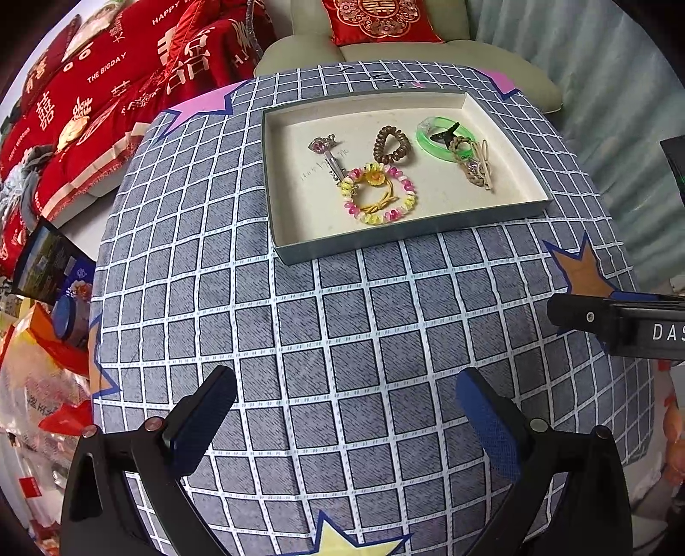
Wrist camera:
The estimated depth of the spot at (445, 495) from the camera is 163 mm.
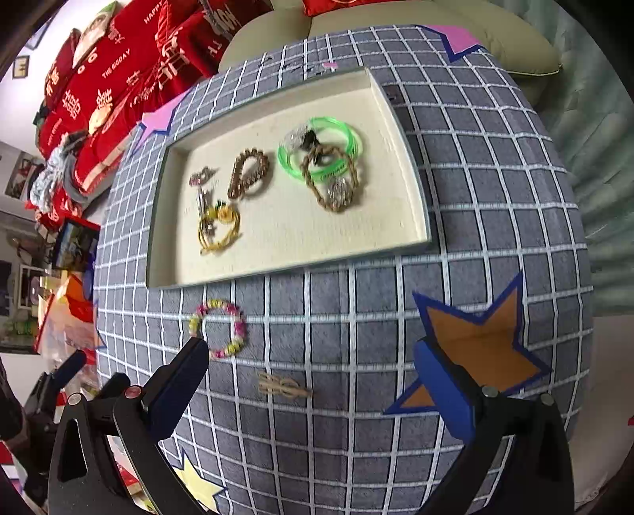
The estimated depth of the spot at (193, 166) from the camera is 289 mm.
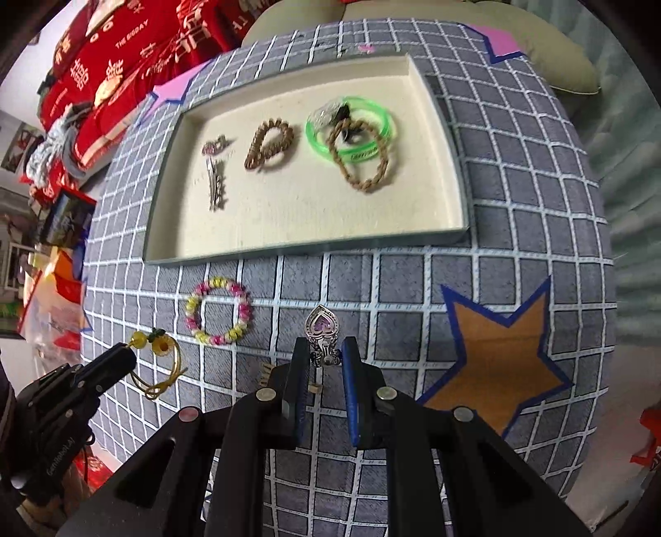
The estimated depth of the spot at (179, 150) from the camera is 252 mm.
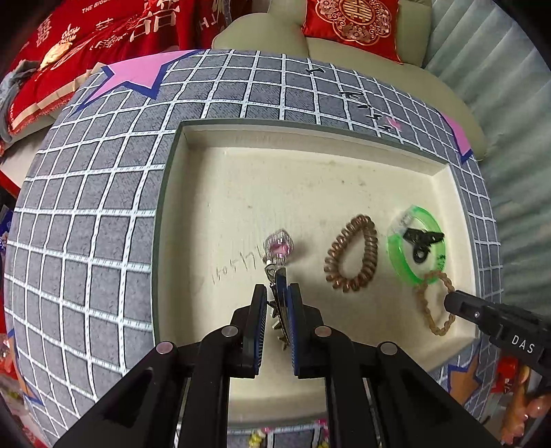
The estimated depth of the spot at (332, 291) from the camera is 152 mm.
